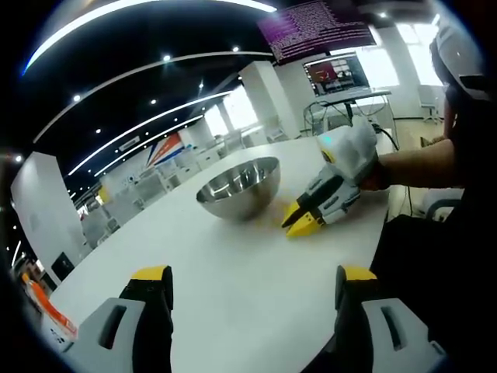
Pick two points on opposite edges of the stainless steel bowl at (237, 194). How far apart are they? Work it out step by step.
Actual size ≈ 15.0 cm
Opposite edges: (206, 210), (279, 173)
Apparent size = sqrt((279 - 206)^2 + (210 - 173)^2) = 82 px
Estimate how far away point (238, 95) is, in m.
4.585
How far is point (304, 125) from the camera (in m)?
3.945
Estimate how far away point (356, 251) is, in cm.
16.9
